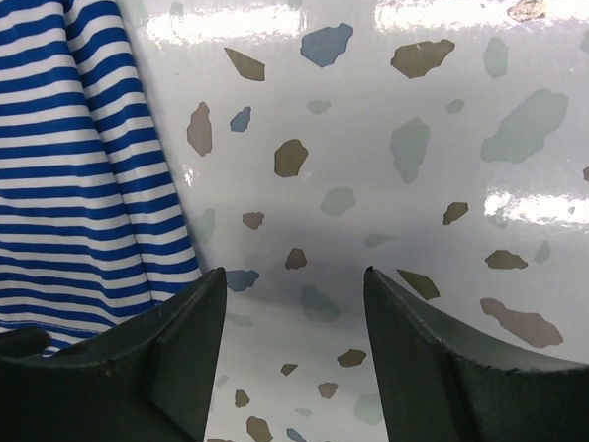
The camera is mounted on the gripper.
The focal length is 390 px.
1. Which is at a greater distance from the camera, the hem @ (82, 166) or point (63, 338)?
Point (63, 338) sits farther back.
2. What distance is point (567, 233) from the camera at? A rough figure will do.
128 mm.
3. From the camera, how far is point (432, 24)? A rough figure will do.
About 123 mm from the camera.
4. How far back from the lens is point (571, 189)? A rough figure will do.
The camera is 124 mm from point (571, 189).
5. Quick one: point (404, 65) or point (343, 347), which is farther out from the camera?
Point (343, 347), I'd say.
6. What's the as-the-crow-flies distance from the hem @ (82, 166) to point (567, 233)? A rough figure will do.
Approximately 190 mm.
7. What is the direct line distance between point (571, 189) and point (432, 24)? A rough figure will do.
That's roughly 70 mm.
